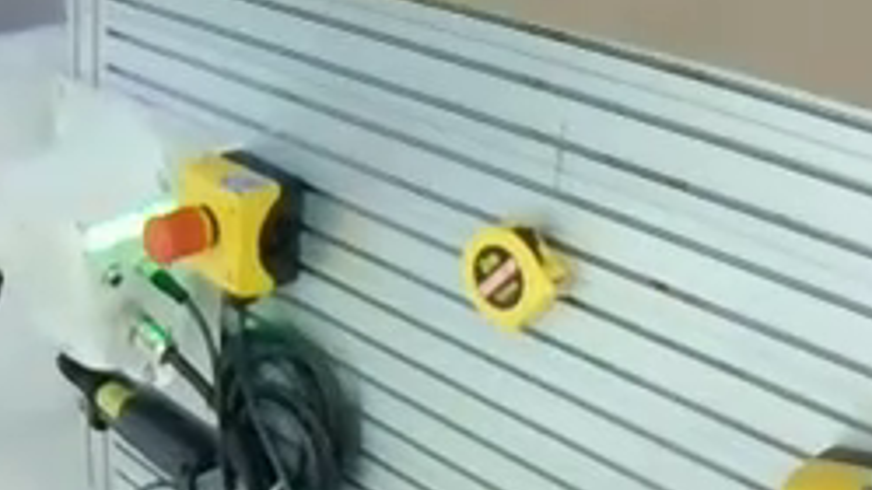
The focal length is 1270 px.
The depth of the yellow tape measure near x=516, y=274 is 0.737 m.
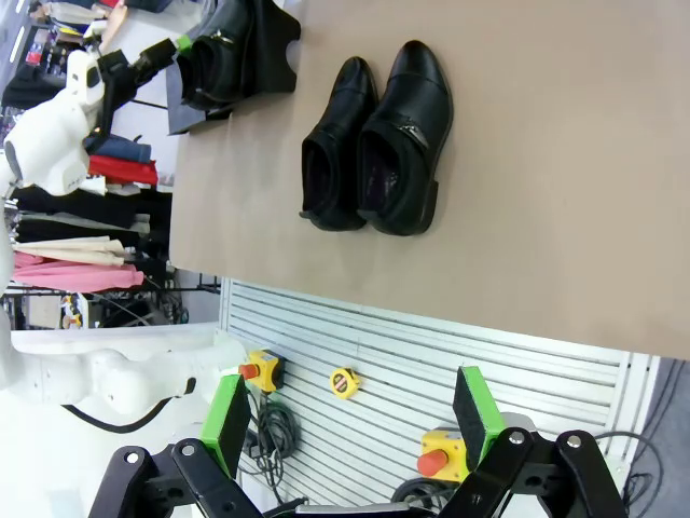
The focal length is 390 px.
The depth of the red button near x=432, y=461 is 0.539 m.
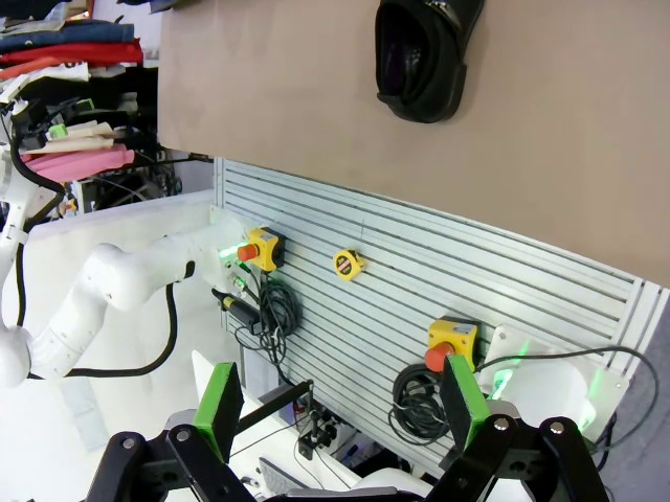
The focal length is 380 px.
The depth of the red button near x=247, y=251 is 0.831 m.
